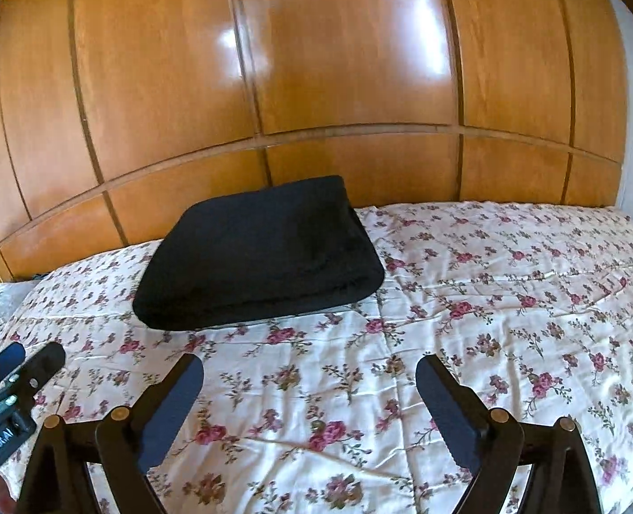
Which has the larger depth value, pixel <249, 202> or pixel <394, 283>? Pixel <249, 202>.
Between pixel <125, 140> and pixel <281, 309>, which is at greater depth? Pixel <125, 140>.
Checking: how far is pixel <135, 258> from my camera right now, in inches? 18.7in.
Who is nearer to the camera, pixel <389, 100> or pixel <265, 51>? Pixel <265, 51>.
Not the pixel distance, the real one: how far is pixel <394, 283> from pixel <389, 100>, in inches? 14.5in.
